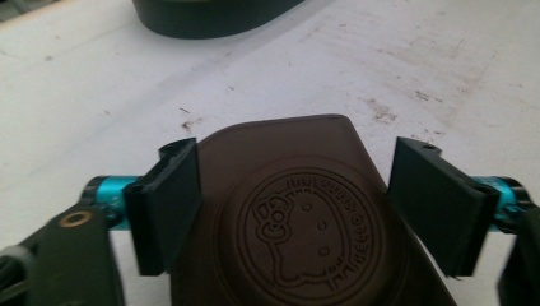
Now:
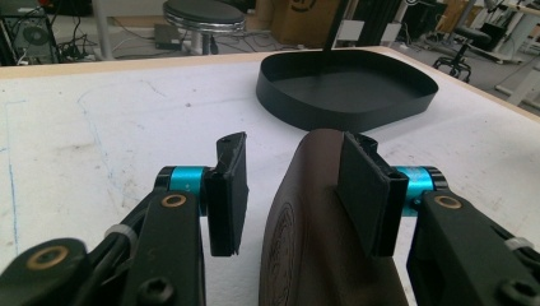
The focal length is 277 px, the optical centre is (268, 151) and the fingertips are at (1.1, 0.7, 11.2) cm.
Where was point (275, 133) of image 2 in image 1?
[160, 55]
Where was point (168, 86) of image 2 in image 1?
[23, 43]
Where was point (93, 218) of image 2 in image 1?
out of view
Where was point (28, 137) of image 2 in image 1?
out of view
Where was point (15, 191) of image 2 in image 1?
out of view
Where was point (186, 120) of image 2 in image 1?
[44, 78]
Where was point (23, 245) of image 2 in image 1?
out of view
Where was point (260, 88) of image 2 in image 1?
[140, 6]
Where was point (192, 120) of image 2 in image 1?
[52, 75]
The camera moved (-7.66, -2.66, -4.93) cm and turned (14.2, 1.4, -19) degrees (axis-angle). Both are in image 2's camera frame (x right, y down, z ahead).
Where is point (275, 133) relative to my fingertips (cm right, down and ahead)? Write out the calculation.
In image 1: (160, 55)
Lens distortion: small
Without the rotation = (160, 55) rotated by (-14.2, -1.4, 19) degrees = (184, 97)
Shift in x = 184 − 275 = -91 px
Pixels from centre = 184 − 268 = -84 px
Depth = (focal length × move right − pixels from centre × move ahead) / shift = (277 × (-7.66) − (-84) × (-4.93)) / (-91) = (-2121.82 − 414.12) / (-91) = -2535.94 / (-91) = 27.9 cm
Right of the camera = (x − centre x) × depth / focal length = (275 − 268) × 27.9 / 277 = 0.7 cm
Down from the camera = (y − centre y) × depth / focal length = (133 − 151) × 27.9 / 277 = -1.8 cm
Offset = (right, down, depth) − fingertips = (0.7, -1.8, 27.9) − (1.1, 0.7, 11.2) = (-0.4, -2.5, 16.7) cm
Between the fingers? no
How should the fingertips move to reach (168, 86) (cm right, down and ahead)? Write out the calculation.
In image 1: (23, 43)
Lens distortion: small
Without the rotation = (23, 43) rotated by (-14.2, -1.4, 19) degrees = (69, 46)
Shift in x = 69 − 168 = -99 px
Pixels from centre = 69 − 268 = -199 px
Depth = (focal length × move right − pixels from centre × move ahead) / shift = (277 × (-7.66) − (-199) × (-4.93)) / (-99) = (-2121.82 − 981.07) / (-99) = -3102.89 / (-99) = 31.3 cm
Right of the camera ≈ -11.4 cm
Down from the camera ≈ -7.5 cm
Offset = (right, down, depth) − fingertips = (-11.4, -7.5, 31.3) − (1.1, 0.7, 11.2) = (-12.5, -8.2, 20.1) cm
Between the fingers? no
